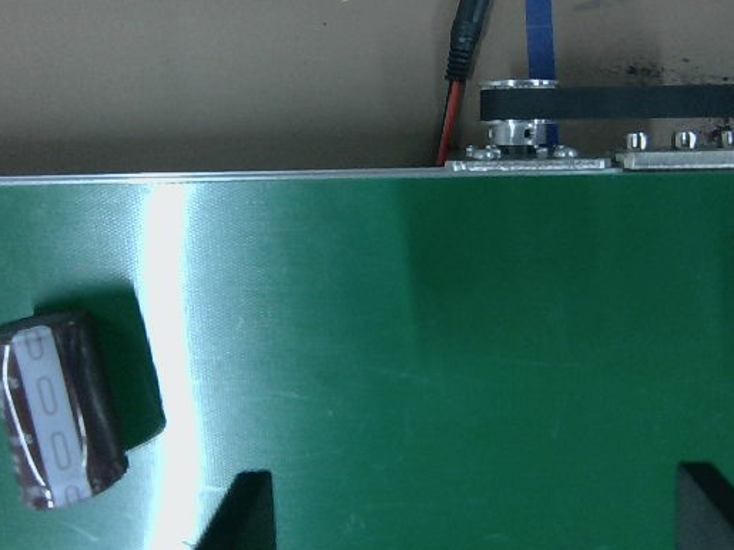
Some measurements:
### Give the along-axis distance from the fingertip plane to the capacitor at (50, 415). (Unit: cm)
4

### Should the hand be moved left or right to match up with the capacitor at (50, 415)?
left

